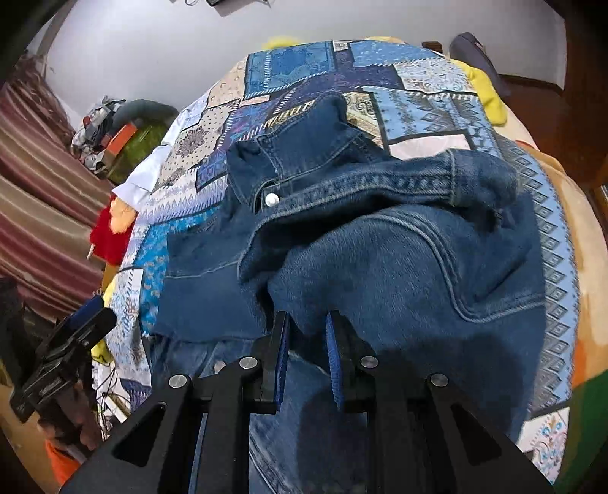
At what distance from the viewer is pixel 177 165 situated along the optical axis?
0.504m

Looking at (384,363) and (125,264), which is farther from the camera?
(125,264)

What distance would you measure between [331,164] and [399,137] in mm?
87

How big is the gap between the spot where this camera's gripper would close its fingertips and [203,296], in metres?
0.210

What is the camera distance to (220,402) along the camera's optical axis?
0.055 meters

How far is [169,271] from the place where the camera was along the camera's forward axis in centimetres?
36.6

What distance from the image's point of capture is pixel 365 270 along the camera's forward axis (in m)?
0.117

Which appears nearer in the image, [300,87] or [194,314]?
[194,314]

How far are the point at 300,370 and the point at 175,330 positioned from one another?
0.794 feet

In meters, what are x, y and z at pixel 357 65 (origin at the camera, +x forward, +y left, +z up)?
(0.353, -0.105, 0.392)

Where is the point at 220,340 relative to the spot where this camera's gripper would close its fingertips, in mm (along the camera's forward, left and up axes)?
(95, 91, -52)

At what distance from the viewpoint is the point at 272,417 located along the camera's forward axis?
0.140m

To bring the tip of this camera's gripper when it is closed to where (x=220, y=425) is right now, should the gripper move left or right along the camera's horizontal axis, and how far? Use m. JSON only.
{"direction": "left", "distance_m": 0.024}

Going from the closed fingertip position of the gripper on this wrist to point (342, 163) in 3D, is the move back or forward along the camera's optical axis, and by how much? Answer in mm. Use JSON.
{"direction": "forward", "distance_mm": 94}

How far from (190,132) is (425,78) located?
590mm

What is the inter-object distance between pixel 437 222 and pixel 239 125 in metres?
0.519

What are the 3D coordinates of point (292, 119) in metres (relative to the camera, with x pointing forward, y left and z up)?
(0.247, 0.016, 0.166)

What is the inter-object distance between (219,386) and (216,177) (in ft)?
1.287

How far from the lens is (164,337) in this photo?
1.028 feet

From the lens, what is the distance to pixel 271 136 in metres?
0.273

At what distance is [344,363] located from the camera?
0.075 m

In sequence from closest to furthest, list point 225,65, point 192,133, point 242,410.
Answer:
point 242,410 < point 192,133 < point 225,65

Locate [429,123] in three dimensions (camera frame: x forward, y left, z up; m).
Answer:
(0.204, -0.139, 0.150)

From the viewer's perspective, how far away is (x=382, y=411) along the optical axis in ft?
0.168

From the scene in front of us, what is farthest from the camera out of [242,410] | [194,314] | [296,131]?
[194,314]

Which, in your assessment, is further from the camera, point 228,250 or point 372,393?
point 228,250

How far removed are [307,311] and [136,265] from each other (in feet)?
1.430
